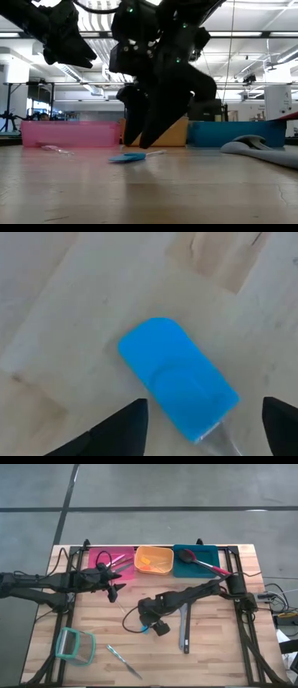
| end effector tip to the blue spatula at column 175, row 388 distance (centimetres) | 2 |
